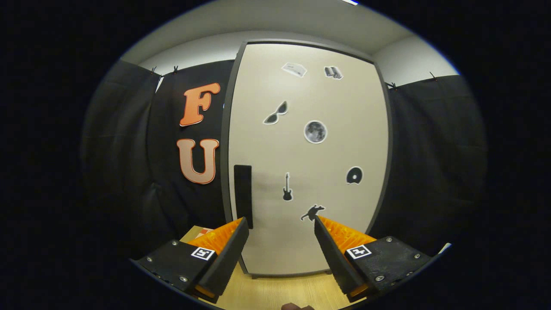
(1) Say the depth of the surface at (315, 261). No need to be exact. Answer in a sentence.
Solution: It's 31 cm away.
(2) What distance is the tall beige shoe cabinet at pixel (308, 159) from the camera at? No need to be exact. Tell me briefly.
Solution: Estimated at 26 cm.
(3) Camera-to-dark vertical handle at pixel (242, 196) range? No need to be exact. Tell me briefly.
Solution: About 25 cm from the camera.
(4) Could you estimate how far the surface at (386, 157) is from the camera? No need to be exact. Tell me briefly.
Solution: Looks like 27 cm.
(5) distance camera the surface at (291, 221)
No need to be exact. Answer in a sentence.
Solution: The depth is 28 cm.
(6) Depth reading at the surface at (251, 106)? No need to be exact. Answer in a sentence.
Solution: The surface at (251, 106) sits about 24 cm away.
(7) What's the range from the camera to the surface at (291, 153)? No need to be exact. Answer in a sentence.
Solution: It's roughly 25 cm from the lens.
